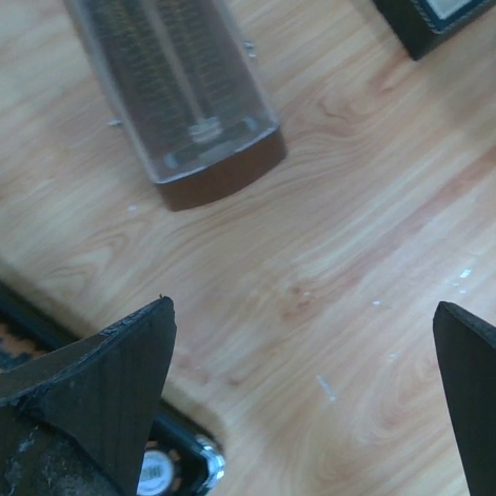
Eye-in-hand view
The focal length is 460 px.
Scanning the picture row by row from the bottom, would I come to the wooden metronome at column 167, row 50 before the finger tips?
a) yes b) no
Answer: b) no
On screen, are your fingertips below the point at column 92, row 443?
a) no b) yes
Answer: a) no
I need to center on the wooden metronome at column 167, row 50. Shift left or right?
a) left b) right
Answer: a) left
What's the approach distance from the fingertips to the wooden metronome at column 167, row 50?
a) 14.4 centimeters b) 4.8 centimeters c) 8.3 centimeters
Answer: c) 8.3 centimeters
